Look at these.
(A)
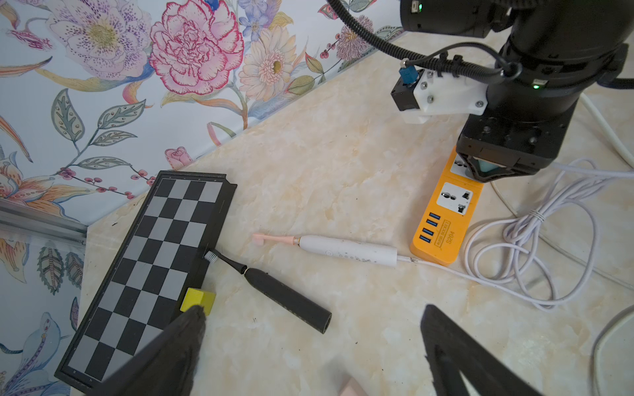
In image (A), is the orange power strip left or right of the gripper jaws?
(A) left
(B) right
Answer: B
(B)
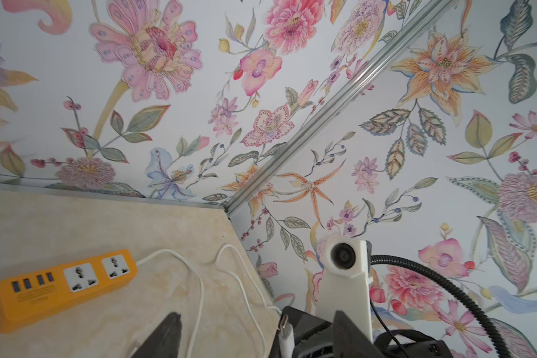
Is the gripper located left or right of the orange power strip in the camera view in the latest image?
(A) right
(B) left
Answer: A
